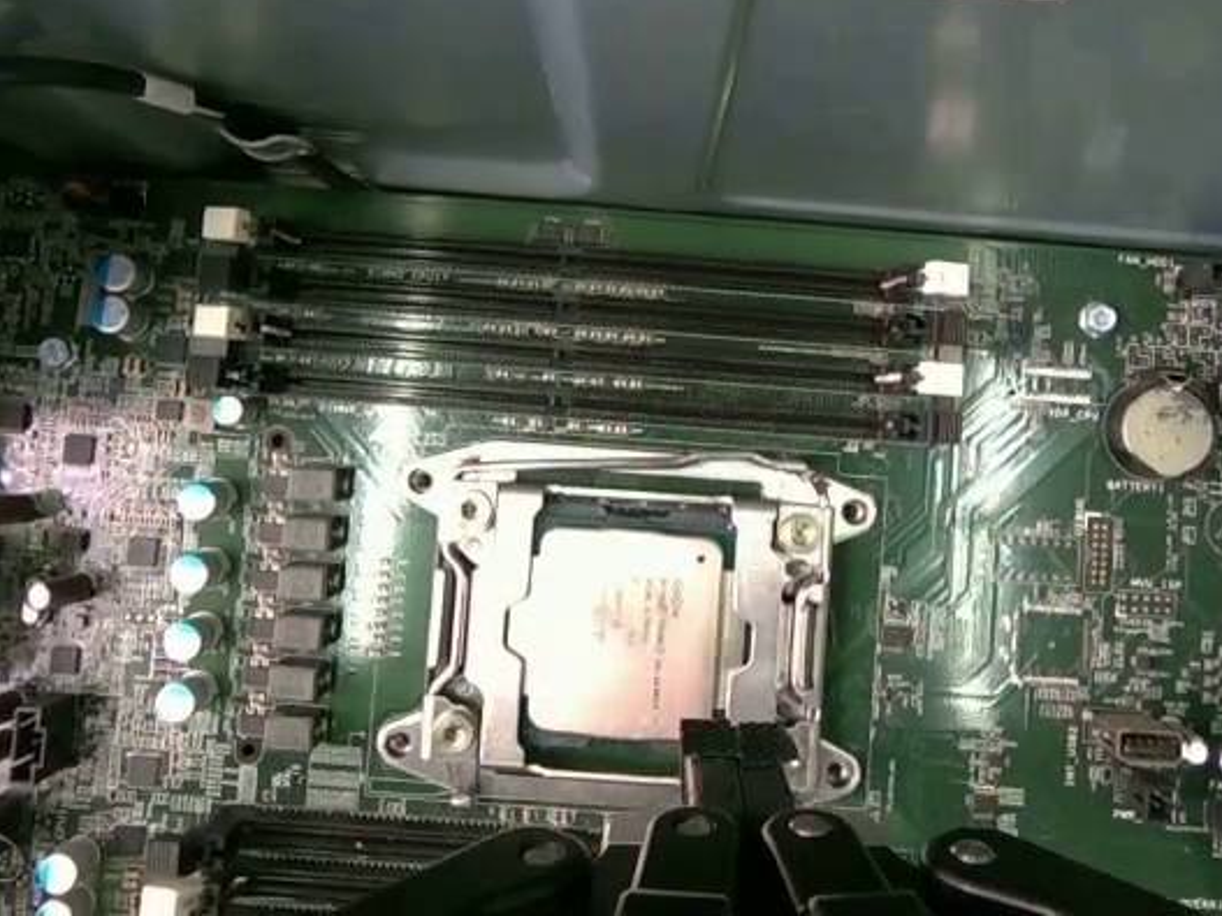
Operator: Would the coin battery at (1158, 425) go between two walls 4 cm apart?
Robot: yes
Operator: How far is the coin battery at (1158, 425) from the cpu cover at (803, 620)? Roughly is fine.
Robot: About 9 cm, straight-line.
Operator: what depth is the coin battery at (1158, 425) at
Roughly is fine.
Robot: About 20 cm.
